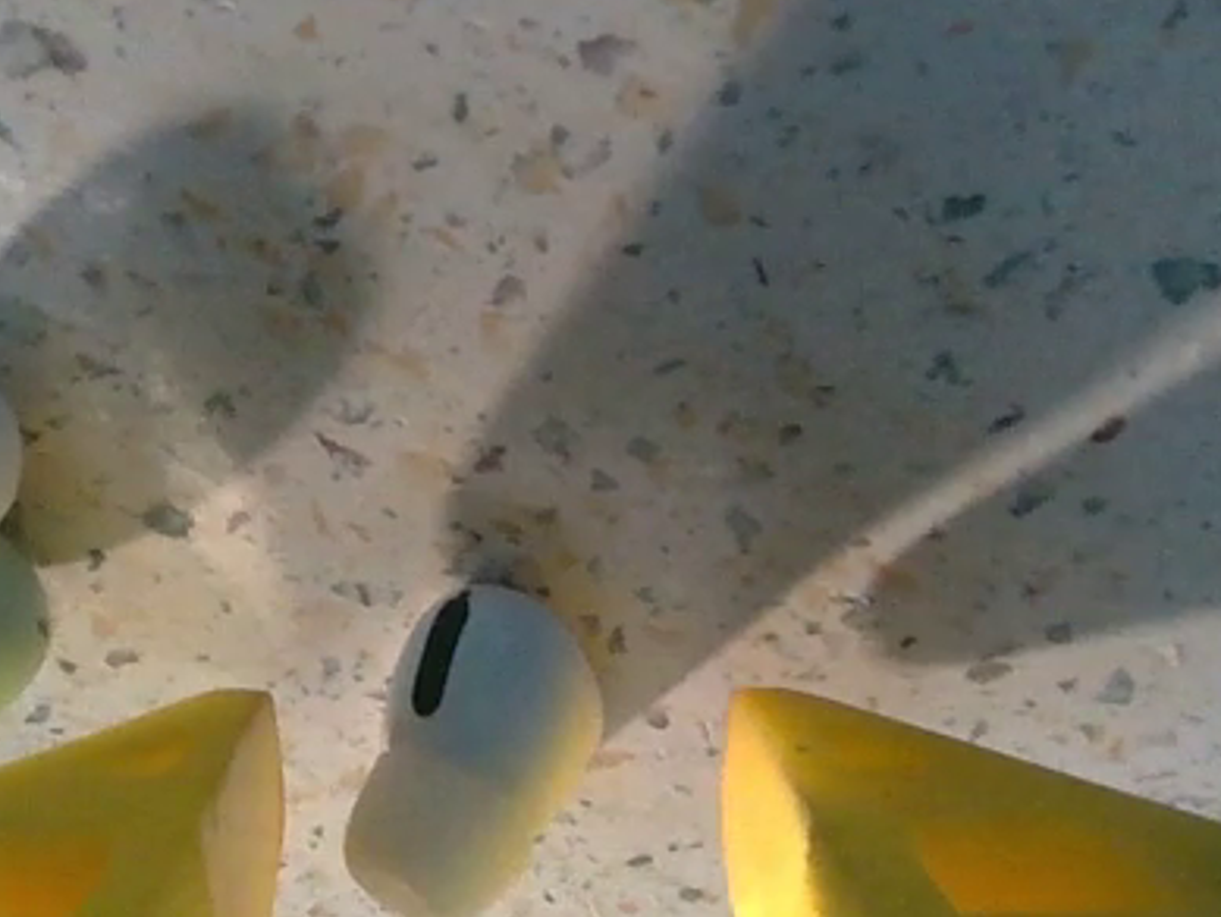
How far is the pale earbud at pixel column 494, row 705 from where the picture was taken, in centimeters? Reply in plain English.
From where the picture was taken, the pale earbud at pixel column 494, row 705 is about 8.4 cm away.
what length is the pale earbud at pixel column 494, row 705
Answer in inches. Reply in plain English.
The actual length of the pale earbud at pixel column 494, row 705 is close to 0.9 in.
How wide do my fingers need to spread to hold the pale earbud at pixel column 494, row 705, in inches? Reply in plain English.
To fit around the pale earbud at pixel column 494, row 705, the fingers should spread 0.5 in.
